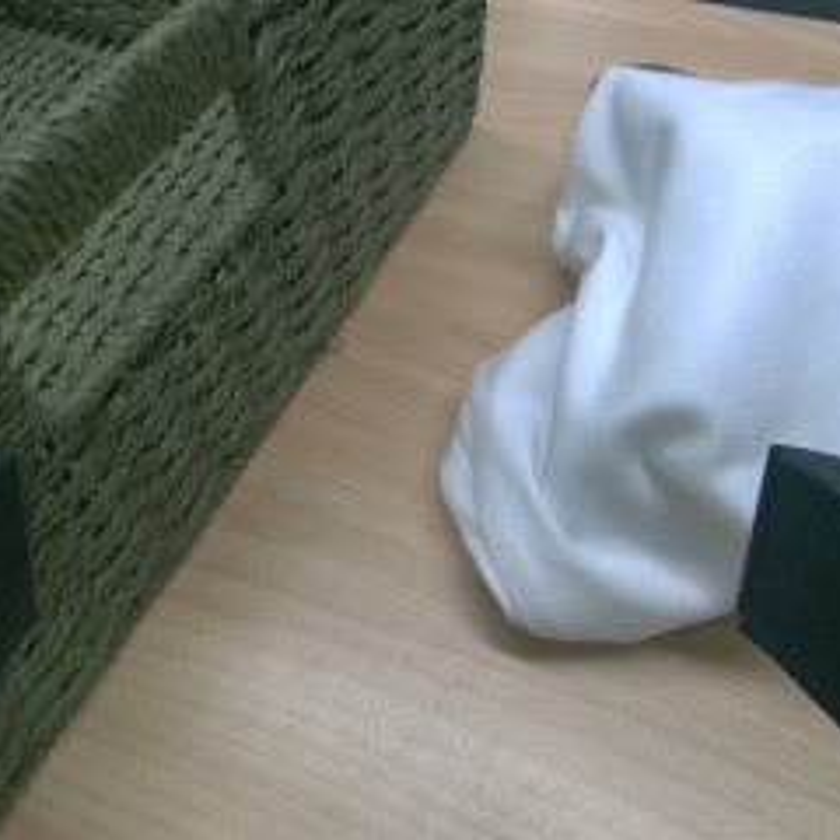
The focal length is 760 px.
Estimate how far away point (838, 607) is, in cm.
7.8
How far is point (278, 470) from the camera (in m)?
0.224
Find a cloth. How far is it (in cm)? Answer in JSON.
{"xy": [733, 330], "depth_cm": 16.1}
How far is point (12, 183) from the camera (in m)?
0.118
